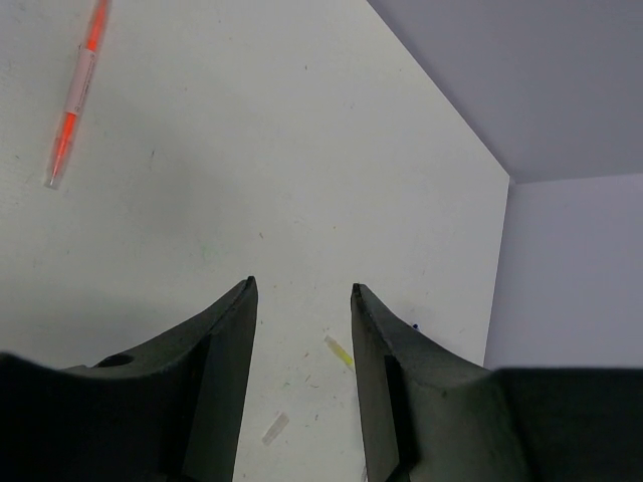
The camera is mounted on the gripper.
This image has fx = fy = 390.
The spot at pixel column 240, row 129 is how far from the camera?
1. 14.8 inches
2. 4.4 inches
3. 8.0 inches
1
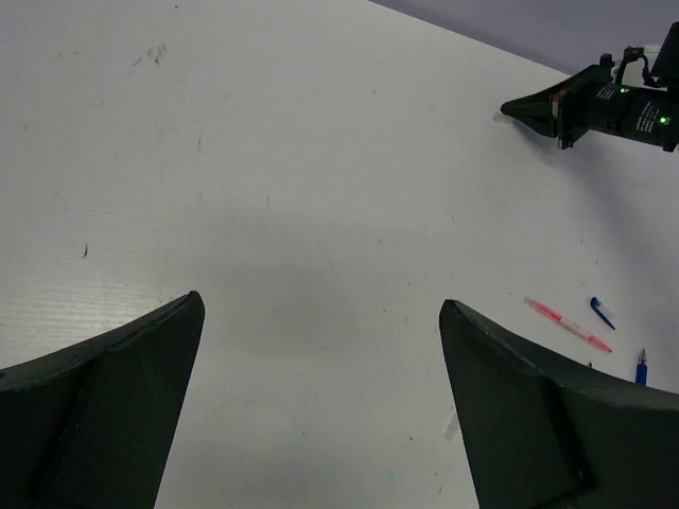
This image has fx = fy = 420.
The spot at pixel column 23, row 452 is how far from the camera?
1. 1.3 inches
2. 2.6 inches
2
